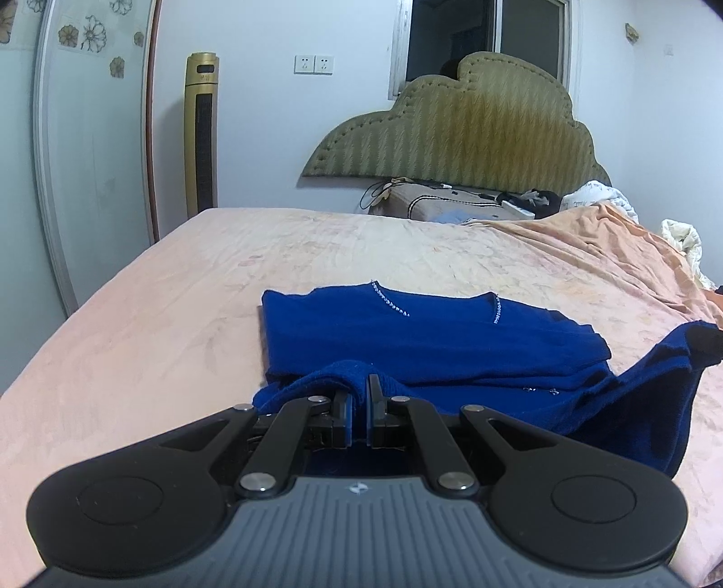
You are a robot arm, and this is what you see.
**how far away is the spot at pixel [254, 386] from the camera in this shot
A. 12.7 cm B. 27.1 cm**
B

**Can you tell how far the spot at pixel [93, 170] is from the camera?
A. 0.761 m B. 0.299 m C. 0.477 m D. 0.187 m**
A

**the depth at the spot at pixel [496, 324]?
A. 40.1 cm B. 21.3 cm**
A

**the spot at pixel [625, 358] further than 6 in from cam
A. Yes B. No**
A

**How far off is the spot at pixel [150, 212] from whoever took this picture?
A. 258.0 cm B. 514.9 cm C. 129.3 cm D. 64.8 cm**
C

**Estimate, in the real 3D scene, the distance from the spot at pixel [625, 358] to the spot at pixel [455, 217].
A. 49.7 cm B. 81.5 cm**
B

